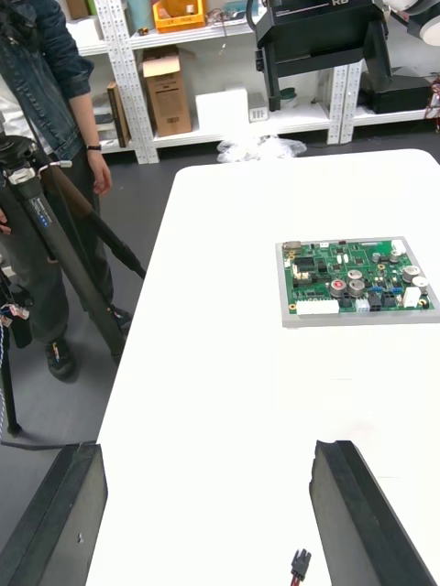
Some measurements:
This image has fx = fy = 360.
1. quick q: the point at column 352, row 397 farther from cam than the point at column 214, row 124?
A. No
B. Yes
A
2. How much distance separates the camera from the point at column 99, row 491?
A. 0.11 m
B. 0.06 m
A
3. Which is farther away in this picture, the point at column 368, row 433 or the point at column 18, row 424?
A. the point at column 18, row 424
B. the point at column 368, row 433
A
4. What's the camera depth reading for the point at column 153, row 109?
A. 2.56 m
B. 3.80 m
A
5. Give the depth of the point at column 358, row 134 relative to the camera.
A. 15.40 m
B. 2.80 m
C. 4.95 m
D. 8.73 m
B
